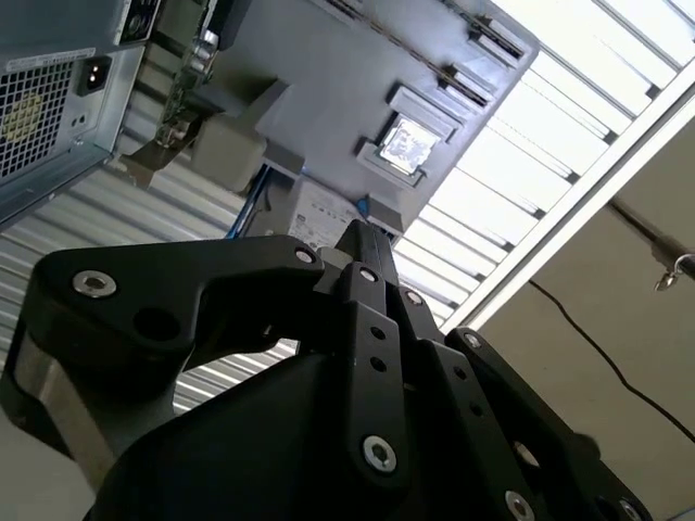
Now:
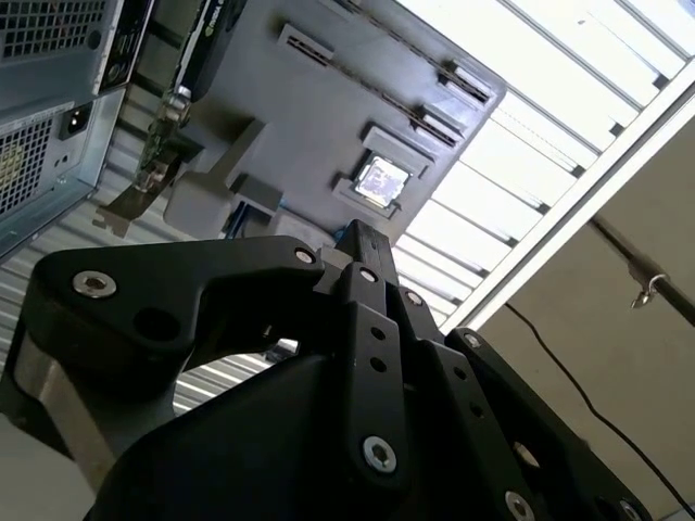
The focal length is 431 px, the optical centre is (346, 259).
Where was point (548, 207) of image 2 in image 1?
[578, 176]
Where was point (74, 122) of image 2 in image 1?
[92, 78]
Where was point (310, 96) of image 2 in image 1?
[335, 54]
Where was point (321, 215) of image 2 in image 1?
[344, 183]
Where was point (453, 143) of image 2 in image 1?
[484, 103]
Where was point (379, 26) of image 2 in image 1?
out of view
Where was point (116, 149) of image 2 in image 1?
[133, 113]
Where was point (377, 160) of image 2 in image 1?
[403, 122]
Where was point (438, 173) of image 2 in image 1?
[465, 138]
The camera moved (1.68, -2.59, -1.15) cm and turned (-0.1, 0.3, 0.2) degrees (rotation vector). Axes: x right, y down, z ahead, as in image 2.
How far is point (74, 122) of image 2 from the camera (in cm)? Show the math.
Match in image 1: (92, 78)
Lens distortion: small
Corrected for the turn = (92, 78) rotated by (0.1, -0.3, -0.2) degrees = (88, 77)
Shift in y = 77 - 122 = -45 px
Pixels from centre = 77 - 259 = -182 px
Depth = (focal length * move down - pixels from centre * move ahead) / shift = (431 * (-2.59) - (-182) * (-1.15)) / (-45) = (-1116.29 - 209.3) / (-45) = -1325.59 / (-45) = 29.5 cm
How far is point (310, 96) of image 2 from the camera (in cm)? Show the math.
Match in image 1: (335, 54)
Lens distortion: small
Corrected for the turn = (335, 54) rotated by (0.1, -0.3, -0.2) degrees = (332, 53)
Shift in y = 53 - 96 = -43 px
Pixels from centre = 53 - 259 = -206 px
Depth = (focal length * move down - pixels from centre * move ahead) / shift = (431 * (-2.59) - (-206) * (-1.15)) / (-43) = (-1116.29 - 236.9) / (-43) = -1353.19 / (-43) = 31.5 cm
